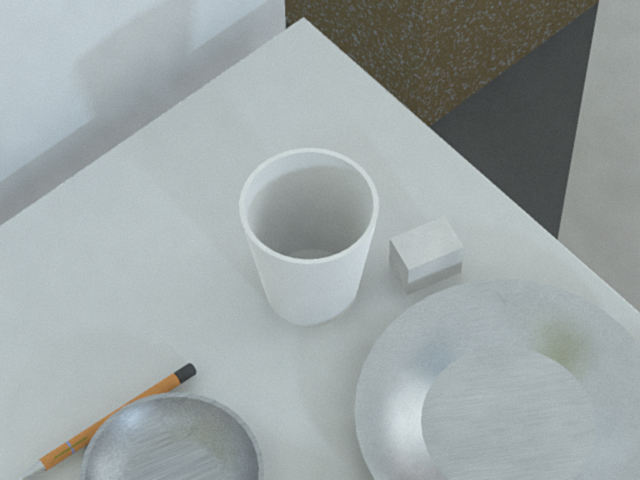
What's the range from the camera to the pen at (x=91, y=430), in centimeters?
Somewhere near 112.3 cm.

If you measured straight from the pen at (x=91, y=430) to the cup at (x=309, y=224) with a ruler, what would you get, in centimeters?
I'd say 18.5 cm.

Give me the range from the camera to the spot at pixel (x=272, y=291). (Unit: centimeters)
Estimated at 114.3 cm.

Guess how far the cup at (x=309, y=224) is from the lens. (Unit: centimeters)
117.7 cm or so.

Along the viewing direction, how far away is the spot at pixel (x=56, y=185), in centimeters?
Approximately 129.0 cm.

